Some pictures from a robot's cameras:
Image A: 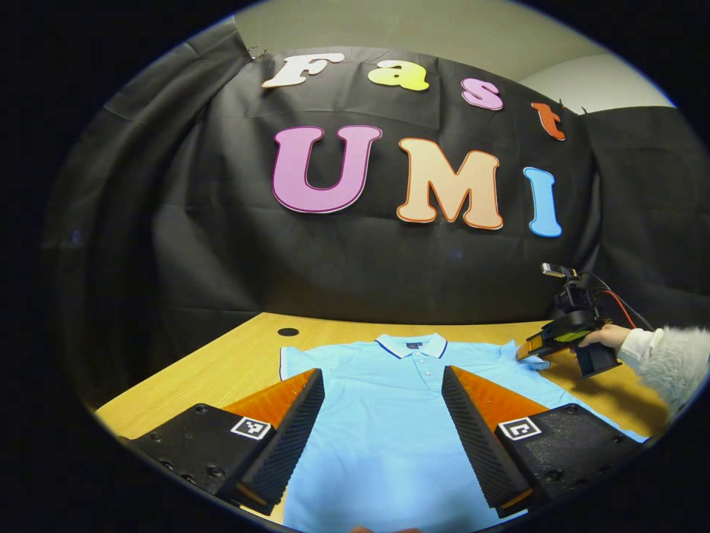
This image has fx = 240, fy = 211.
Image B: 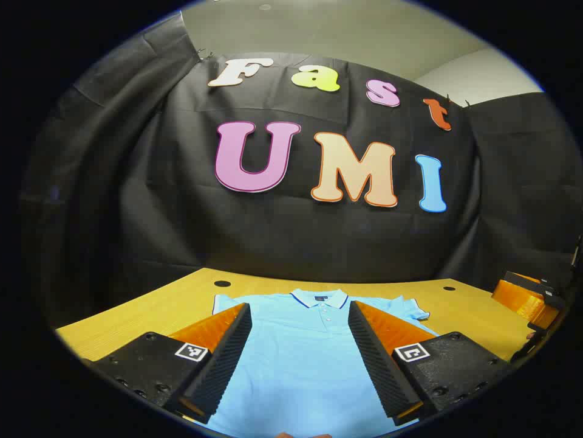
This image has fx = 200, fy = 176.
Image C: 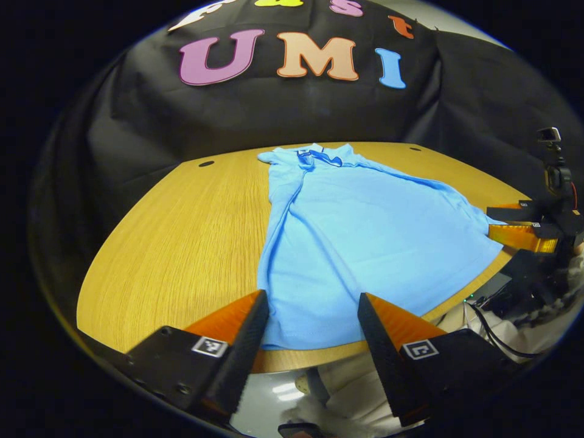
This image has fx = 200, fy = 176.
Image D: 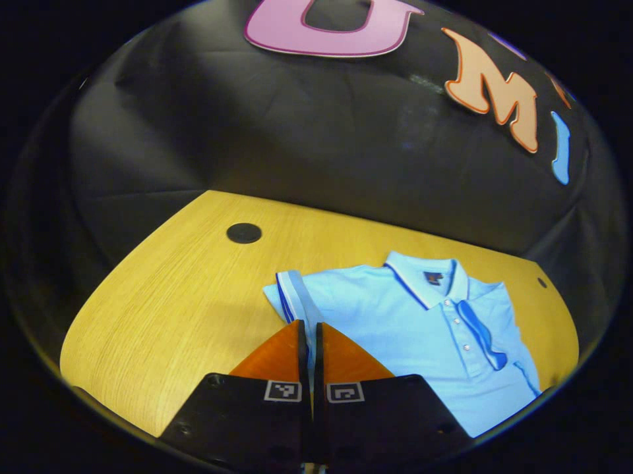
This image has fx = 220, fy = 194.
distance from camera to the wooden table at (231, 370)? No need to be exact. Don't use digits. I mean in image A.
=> Thirty-one centimetres.
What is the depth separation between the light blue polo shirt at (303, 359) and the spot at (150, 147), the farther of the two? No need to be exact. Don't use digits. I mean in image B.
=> Forty-three centimetres.
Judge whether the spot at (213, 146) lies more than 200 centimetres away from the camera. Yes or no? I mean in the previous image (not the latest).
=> No.
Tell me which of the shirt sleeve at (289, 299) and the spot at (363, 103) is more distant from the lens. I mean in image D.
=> The spot at (363, 103).
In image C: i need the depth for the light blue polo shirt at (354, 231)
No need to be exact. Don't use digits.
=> Twenty-one centimetres.
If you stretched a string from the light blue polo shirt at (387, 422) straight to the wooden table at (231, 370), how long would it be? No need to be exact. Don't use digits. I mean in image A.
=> Twenty-six centimetres.
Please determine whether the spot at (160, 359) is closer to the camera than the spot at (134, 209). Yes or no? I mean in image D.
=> Yes.
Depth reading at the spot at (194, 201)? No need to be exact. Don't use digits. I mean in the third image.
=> Thirty-two centimetres.
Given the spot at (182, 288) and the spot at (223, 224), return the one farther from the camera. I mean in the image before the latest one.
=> The spot at (223, 224).
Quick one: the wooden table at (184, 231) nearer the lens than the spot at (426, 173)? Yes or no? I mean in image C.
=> Yes.
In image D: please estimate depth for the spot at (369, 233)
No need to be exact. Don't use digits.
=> Thirty-seven centimetres.
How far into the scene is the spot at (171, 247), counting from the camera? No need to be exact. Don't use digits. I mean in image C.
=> Twenty-one centimetres.
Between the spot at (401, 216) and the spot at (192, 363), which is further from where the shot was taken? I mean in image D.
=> The spot at (401, 216).
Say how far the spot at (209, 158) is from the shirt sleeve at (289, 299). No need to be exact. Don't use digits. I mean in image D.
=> Thirty-four centimetres.
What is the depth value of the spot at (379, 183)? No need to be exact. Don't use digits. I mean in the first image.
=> Sixty centimetres.
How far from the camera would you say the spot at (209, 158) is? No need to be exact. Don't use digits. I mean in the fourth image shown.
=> Thirty-four centimetres.
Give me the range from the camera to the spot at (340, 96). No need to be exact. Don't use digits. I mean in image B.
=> Sixty-five centimetres.
